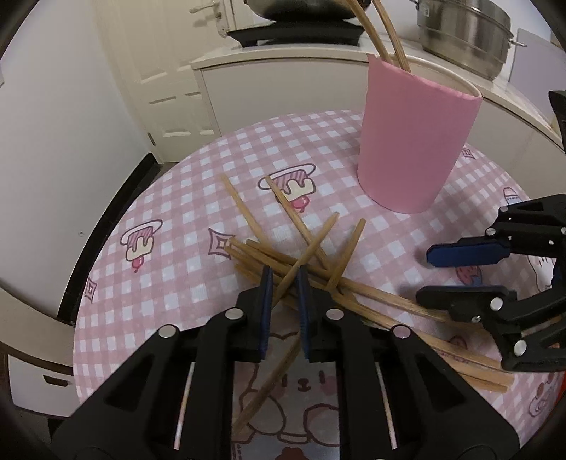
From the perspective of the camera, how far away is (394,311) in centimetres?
11.9

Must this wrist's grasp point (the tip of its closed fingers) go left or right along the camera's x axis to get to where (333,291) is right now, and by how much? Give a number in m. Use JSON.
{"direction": "right", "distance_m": 0.030}

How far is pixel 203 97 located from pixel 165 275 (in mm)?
419

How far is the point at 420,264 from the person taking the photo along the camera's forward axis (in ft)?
0.44

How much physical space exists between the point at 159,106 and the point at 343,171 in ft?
4.28

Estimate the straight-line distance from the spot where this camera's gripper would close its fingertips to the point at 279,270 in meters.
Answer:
0.01

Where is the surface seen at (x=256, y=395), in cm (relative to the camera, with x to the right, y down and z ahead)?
(-1.7, 10.5, 9.7)

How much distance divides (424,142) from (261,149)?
0.532 ft

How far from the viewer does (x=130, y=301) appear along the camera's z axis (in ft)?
0.45

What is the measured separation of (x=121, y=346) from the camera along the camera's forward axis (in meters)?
0.11

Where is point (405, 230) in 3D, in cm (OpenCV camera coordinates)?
(9.4, 1.0, 15.1)

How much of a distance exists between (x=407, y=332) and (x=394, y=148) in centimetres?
11.0

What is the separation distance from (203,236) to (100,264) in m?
0.12

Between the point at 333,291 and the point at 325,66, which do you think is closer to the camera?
the point at 333,291

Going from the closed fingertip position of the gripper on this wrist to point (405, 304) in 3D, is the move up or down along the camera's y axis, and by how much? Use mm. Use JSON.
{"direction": "down", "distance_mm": 20}

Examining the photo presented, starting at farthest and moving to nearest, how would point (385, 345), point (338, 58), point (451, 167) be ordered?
1. point (338, 58)
2. point (451, 167)
3. point (385, 345)

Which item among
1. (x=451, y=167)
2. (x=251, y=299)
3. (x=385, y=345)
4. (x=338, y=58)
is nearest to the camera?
(x=385, y=345)

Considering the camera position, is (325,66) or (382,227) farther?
(325,66)

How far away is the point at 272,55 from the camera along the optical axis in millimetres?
310

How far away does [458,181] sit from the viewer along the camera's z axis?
0.570 feet

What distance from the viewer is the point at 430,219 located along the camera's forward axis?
154mm

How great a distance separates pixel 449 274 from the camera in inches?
4.93

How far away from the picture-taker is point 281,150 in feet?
0.72

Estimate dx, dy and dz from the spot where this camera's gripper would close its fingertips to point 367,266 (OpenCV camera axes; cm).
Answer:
(5.6, -0.2, 0.9)

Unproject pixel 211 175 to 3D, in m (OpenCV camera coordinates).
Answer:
(-0.075, -0.043, 0.210)

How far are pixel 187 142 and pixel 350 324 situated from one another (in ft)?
4.66

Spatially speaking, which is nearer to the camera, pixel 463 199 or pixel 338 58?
pixel 463 199
